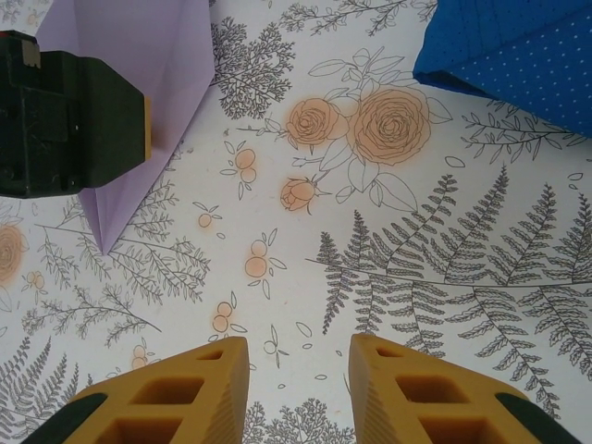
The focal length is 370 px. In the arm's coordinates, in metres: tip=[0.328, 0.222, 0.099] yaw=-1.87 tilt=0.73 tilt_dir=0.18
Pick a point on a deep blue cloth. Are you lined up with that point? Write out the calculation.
Deep blue cloth: pixel (518, 46)
Going straight down, the gripper lands at: (367, 323)
Offset right in the image ≈ 0.066 m
Offset up in the image ≈ 0.101 m
Image right, in the arm's axes = (cos(yaw), sin(yaw)) = (cos(-1.87), sin(-1.87)) = (-0.295, -0.956)
Image up, in the arm's axes = (-sin(yaw), cos(yaw)) = (0.956, -0.295)
Move = offset right × image right + offset up × image up = 0.066 × (-0.295, -0.956) + 0.101 × (0.956, -0.295) = (0.077, -0.093) m
Goal = tip + move = (0.328, 0.222) + (0.077, -0.093) = (0.405, 0.129) m
Length of the move = √(0.077² + (-0.093)²) = 0.121 m
Lined up (within 0.02 m)? 0.121 ≥ 0.02, so no
